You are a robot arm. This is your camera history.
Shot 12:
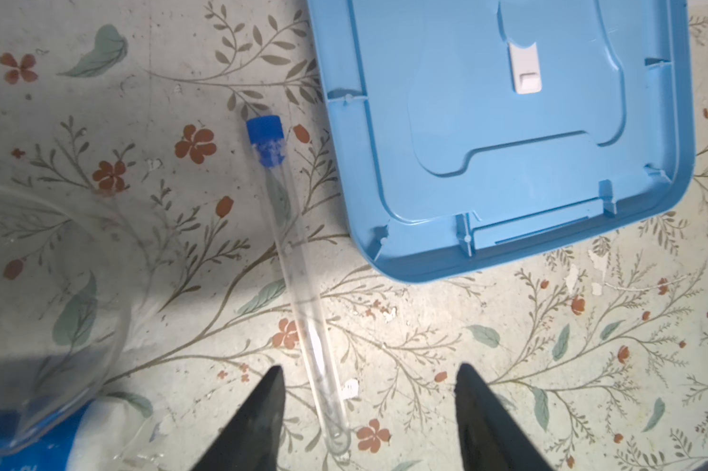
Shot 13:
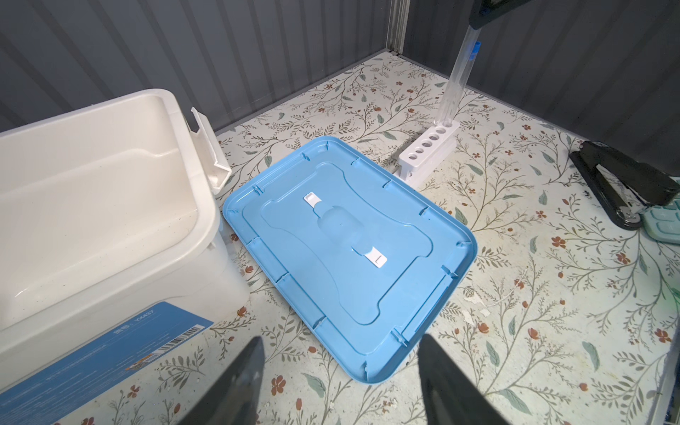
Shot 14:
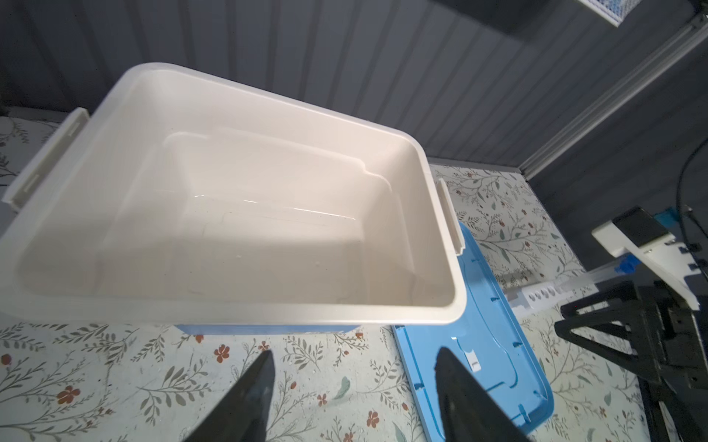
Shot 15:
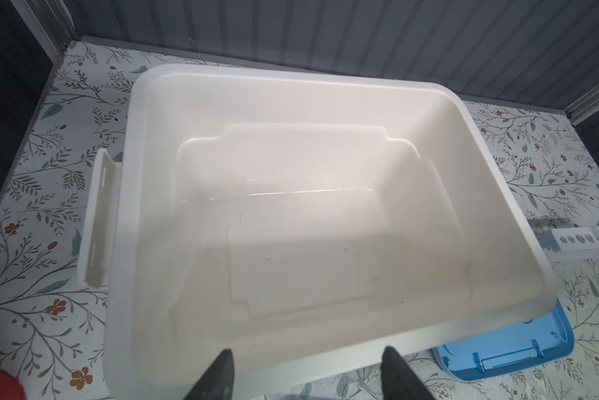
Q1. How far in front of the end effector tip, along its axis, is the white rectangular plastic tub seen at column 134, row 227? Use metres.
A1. ~0.079 m.

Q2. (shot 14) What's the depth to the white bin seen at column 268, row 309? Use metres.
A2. ~0.170 m.

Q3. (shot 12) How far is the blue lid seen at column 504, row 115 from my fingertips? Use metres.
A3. ~0.156 m.

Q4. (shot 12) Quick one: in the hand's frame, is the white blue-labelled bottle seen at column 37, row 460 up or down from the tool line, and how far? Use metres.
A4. 0.036 m down.

